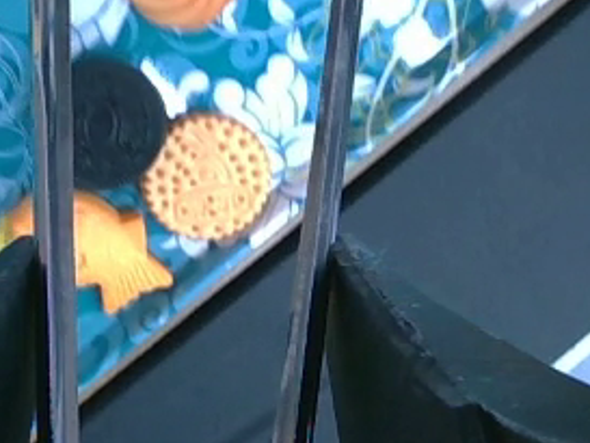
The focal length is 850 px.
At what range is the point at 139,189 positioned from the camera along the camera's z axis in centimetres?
31.0

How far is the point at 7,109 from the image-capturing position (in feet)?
0.962

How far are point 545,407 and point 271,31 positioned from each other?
9.91 inches

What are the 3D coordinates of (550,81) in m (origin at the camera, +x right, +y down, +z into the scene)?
(0.103, -0.058, 0.353)

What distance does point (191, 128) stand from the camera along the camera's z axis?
304mm

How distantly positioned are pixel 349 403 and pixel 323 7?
0.214m

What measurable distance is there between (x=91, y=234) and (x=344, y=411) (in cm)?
18.5

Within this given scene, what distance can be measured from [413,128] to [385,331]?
24.8 centimetres

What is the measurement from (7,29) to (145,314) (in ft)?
0.387

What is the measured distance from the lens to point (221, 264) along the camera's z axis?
1.058 feet

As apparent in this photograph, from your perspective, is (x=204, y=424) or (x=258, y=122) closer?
(x=258, y=122)

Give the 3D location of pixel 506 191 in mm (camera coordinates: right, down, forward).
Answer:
(86, -13, 361)

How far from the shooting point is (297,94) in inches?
12.68

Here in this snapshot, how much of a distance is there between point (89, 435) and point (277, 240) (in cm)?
10.9

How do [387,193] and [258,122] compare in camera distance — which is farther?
[387,193]

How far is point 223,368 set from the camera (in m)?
0.349

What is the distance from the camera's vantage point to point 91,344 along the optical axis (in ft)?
1.066

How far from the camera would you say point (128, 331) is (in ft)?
1.053

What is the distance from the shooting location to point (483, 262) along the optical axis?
367 millimetres

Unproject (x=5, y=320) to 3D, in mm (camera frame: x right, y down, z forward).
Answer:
(-40, 14, 113)

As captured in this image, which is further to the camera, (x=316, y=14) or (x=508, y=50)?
(x=508, y=50)
